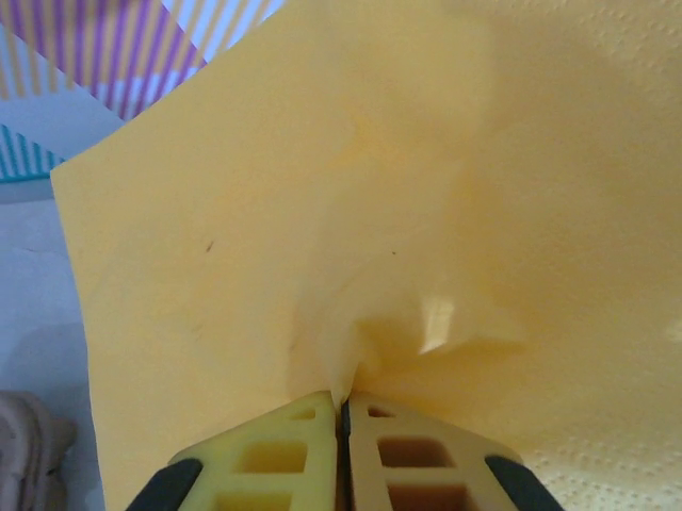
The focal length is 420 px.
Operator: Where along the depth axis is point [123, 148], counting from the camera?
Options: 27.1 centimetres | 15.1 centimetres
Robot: 15.1 centimetres
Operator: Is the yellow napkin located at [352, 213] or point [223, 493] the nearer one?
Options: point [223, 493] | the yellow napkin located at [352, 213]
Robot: point [223, 493]
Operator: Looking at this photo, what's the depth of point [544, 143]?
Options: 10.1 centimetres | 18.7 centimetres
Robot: 10.1 centimetres
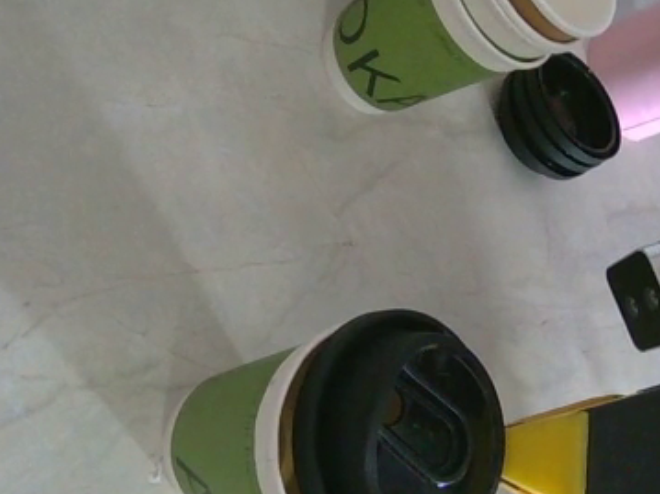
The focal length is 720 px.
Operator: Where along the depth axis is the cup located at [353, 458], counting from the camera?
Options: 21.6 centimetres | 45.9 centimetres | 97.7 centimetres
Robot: 21.6 centimetres
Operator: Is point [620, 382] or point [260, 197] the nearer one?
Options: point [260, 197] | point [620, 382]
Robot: point [260, 197]
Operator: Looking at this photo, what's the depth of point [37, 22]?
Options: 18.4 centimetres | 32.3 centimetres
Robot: 32.3 centimetres
